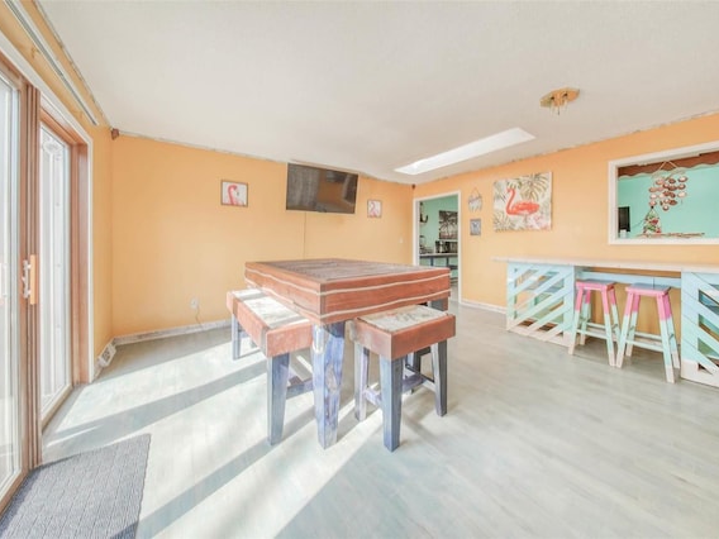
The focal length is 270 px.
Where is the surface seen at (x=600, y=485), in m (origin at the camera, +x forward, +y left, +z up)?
(1.26, -1.10, -0.99)

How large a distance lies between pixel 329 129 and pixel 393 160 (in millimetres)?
1312

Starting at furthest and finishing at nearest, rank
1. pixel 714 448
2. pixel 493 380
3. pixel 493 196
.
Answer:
pixel 493 196
pixel 493 380
pixel 714 448

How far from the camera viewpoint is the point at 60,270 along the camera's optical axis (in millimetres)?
2072

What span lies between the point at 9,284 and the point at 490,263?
5009 millimetres

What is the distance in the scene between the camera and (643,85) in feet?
7.04

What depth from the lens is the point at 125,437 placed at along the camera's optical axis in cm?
156

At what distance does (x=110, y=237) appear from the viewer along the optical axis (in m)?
2.91

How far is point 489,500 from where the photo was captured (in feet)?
3.89

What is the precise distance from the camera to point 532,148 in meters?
3.58

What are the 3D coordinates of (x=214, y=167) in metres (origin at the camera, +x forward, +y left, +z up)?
(3.52, 1.87, 1.32)

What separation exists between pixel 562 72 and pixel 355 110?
1.61 meters

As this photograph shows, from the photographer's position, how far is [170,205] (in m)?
3.25

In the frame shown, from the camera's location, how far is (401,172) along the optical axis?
4.76 m

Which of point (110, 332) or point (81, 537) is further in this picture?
point (110, 332)

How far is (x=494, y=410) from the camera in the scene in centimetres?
184

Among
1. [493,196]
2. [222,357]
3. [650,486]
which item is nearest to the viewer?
[650,486]

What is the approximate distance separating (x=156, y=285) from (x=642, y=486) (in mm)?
4267

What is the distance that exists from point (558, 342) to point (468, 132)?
2.51 metres

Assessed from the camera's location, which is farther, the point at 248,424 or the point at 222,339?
the point at 222,339

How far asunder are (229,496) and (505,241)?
4.48 metres

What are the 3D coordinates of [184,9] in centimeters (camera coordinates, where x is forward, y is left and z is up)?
(144, 93, 138)

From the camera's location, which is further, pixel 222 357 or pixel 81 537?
pixel 222 357
